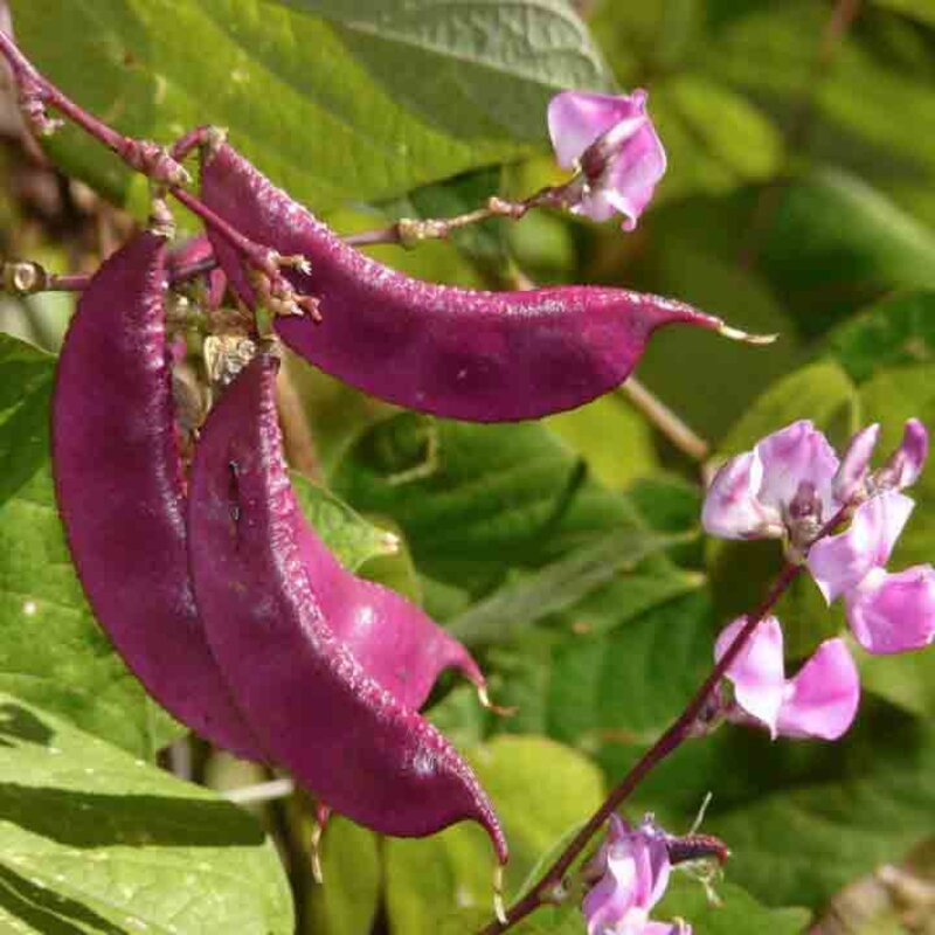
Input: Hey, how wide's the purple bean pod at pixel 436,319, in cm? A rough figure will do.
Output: 2 cm
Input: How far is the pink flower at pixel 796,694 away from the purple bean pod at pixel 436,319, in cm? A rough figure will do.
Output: 8 cm
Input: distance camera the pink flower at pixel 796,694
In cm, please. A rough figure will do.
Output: 51 cm
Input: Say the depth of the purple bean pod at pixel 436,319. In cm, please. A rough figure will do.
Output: 49 cm
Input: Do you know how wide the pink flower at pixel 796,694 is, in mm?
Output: 24 mm
